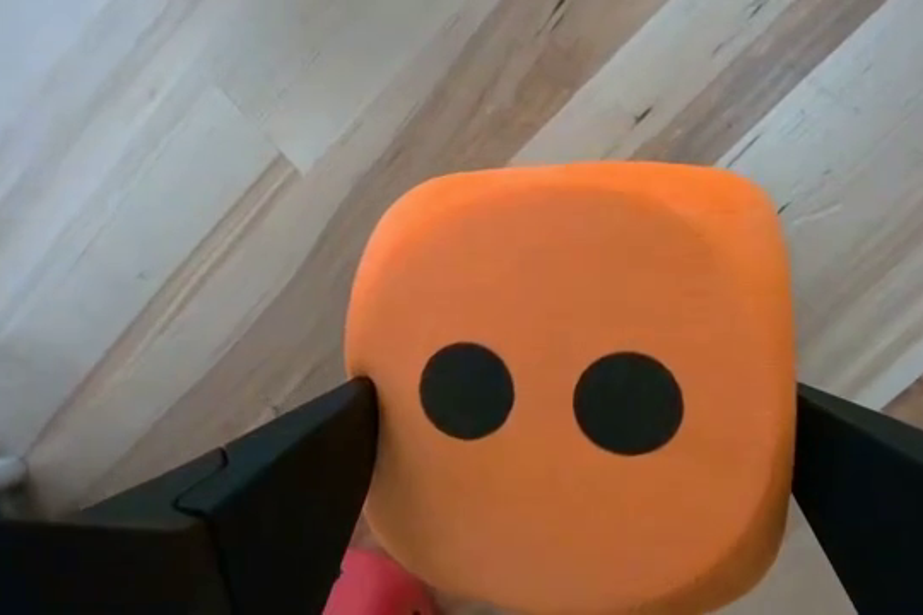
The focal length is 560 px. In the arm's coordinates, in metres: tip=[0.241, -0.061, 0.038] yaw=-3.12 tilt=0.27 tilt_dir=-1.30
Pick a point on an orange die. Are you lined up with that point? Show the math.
Orange die: pixel (568, 292)
Going straight down, the gripper lands at: (573, 408)
Error right in the image ~ -0.001 m
Error up in the image ~ 0.023 m
Image right, in the arm's axes = (cos(yaw), sin(yaw)) = (cos(-3.12), sin(-3.12)) = (-1.000, -0.022)
Image up, in the arm's axes = (-sin(yaw), cos(yaw)) = (0.022, -1.000)
Move = error right * image right + error up * image up = -0.001 * (-1.000, -0.022) + 0.023 * (0.022, -1.000) = (0.002, -0.023) m
Target = tip + move = (0.241, -0.061) + (0.002, -0.023) = (0.243, -0.084) m
Length of the move = sqrt(0.002**2 + (-0.023)**2) = 0.023 m
Lined up (within 0.02 m)? 0.023 >= 0.02, so no
